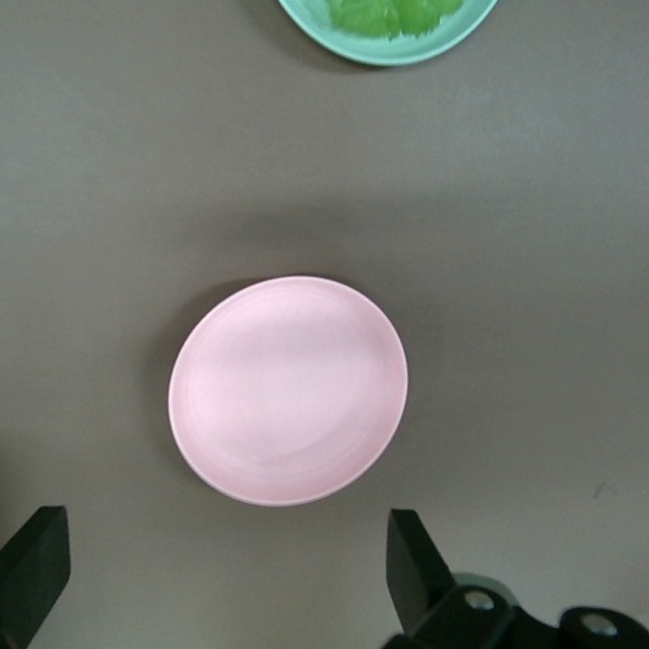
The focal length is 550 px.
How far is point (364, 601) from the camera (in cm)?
54.4
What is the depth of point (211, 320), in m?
0.425
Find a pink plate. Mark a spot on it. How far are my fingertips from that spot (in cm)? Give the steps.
Where the fingertips would meet: at (227, 542), depth ≈ 16.4 cm
Pink plate: at (290, 379), depth ≈ 46.2 cm
Ahead = object depth − fingertip depth = 46.2 − 16.4 = 29.8 cm
Right of the fingertips ≈ 3.5 cm
Down from the fingertips ≈ -2.5 cm
Distance = √(ahead² + right² + down²) = √(29.8² + 3.5² + (-2.5)²) = 30.1 cm
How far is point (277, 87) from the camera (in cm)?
40.2
